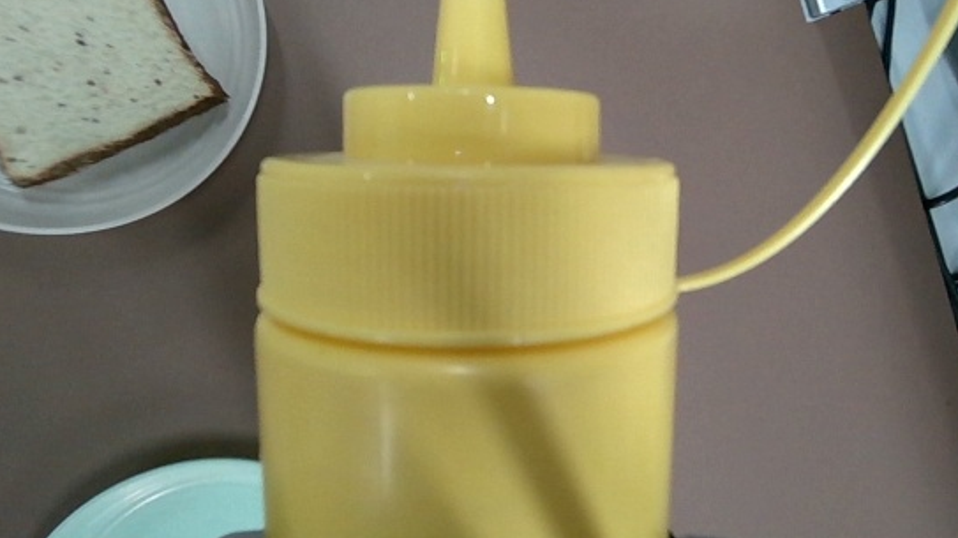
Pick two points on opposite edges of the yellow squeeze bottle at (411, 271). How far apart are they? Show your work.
Physical size ≈ 4.9 cm
Edges: (261, 271), (674, 271)
Apparent size = 674 - 261 = 413 px
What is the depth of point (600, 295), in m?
0.074
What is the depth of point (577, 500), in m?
0.077
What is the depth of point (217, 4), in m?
0.346
